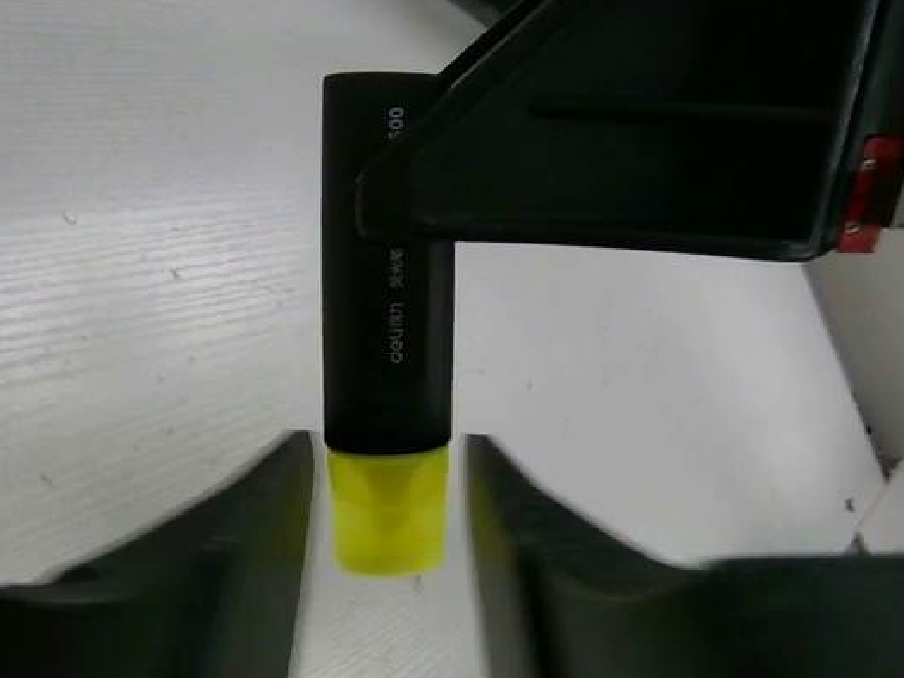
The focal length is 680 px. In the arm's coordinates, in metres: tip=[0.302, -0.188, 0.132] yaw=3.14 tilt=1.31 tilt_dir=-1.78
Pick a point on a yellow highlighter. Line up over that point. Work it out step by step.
Yellow highlighter: pixel (390, 346)
Where the gripper would land: (388, 446)
Error right in the picture ≈ -0.011 m
Error up in the picture ≈ 0.015 m
Picture right, in the arm's axes = (cos(yaw), sin(yaw)) = (cos(3.14), sin(3.14)) = (-1.000, 0.002)
Picture up, in the arm's axes = (-sin(yaw), cos(yaw)) = (-0.002, -1.000)
Move = error right × picture right + error up × picture up = -0.011 × (-1.000, 0.002) + 0.015 × (-0.002, -1.000) = (0.011, -0.015) m
Target = tip + move = (0.302, -0.188) + (0.011, -0.015) = (0.313, -0.203) m
Length of the move = √(0.011² + (-0.015)²) = 0.019 m
Already lined up (within 0.02 m)? 0.019 < 0.02, so yes
